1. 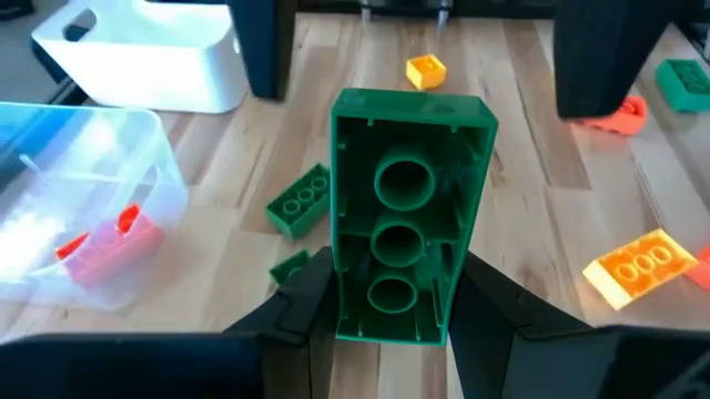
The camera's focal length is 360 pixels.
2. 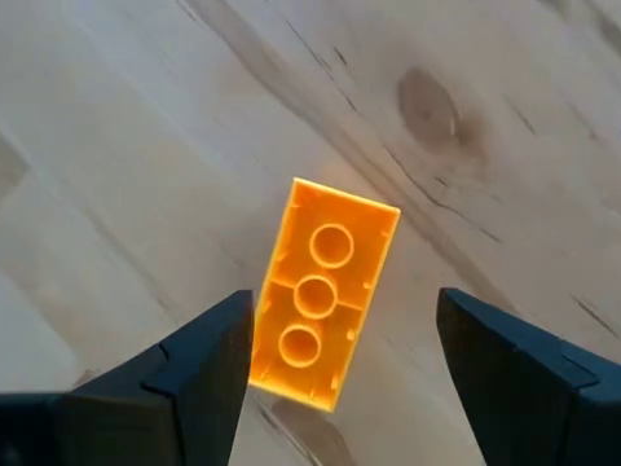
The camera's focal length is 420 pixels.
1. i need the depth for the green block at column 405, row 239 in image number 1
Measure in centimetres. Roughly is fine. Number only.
9
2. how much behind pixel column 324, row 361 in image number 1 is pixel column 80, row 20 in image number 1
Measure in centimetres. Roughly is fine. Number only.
32
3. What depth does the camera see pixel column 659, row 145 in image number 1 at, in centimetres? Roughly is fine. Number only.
34
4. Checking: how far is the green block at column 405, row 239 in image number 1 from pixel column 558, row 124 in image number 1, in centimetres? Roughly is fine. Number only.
35
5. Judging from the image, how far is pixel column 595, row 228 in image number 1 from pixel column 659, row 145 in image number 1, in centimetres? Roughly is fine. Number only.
13
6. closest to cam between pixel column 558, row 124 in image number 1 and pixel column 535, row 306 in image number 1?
pixel column 535, row 306 in image number 1
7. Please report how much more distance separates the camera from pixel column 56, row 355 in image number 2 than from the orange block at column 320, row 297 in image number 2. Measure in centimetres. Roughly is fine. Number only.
4
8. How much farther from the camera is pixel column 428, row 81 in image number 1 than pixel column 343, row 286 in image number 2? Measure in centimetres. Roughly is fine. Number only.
28
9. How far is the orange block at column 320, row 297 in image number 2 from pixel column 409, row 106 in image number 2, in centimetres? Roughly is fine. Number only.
7
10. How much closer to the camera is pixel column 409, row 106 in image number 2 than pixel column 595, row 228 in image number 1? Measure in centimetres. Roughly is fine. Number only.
15
